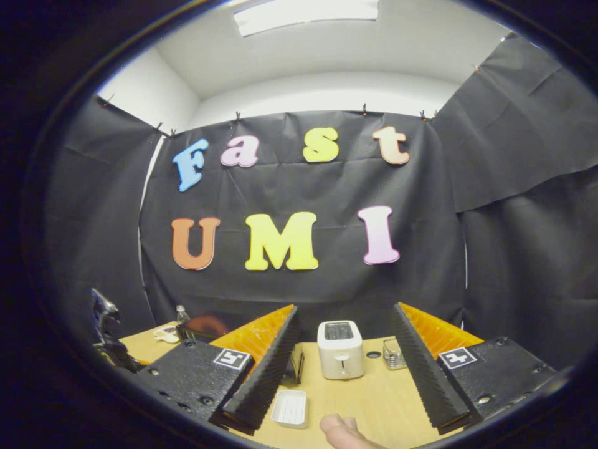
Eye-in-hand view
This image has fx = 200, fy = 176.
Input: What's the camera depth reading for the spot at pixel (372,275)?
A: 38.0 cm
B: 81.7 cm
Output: B: 81.7 cm
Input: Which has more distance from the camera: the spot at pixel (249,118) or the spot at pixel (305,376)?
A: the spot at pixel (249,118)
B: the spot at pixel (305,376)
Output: A: the spot at pixel (249,118)
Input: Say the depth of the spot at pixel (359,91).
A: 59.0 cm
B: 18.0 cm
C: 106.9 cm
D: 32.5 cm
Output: C: 106.9 cm
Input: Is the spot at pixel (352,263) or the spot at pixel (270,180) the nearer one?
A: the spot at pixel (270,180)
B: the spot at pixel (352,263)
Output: B: the spot at pixel (352,263)
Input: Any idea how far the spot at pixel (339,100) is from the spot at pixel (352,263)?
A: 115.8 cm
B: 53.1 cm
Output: A: 115.8 cm
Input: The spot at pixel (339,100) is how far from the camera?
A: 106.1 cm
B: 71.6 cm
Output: A: 106.1 cm
